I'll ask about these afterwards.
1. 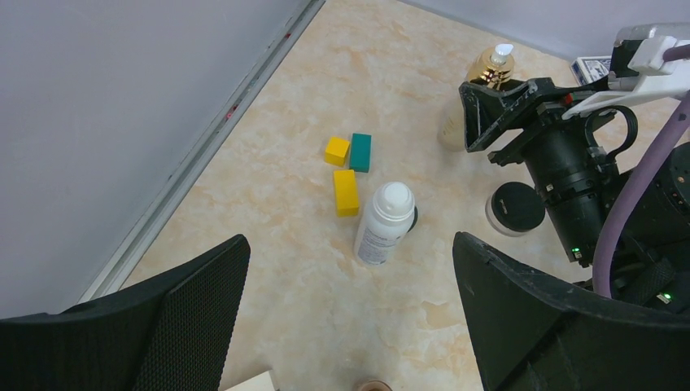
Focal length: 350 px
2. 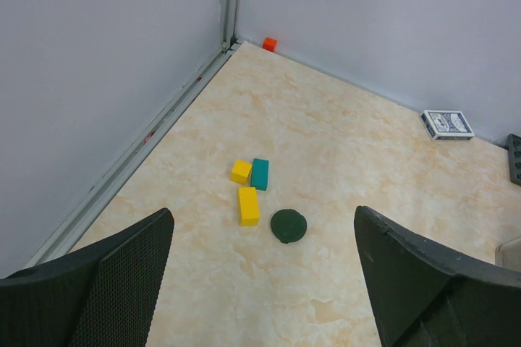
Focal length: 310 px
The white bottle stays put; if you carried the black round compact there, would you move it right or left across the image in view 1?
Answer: Left.
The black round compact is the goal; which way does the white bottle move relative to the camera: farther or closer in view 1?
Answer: Farther.
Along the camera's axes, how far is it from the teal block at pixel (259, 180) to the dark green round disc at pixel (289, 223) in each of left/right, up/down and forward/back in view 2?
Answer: Right: 43 millimetres; down: 62 millimetres; back: 26 millimetres.
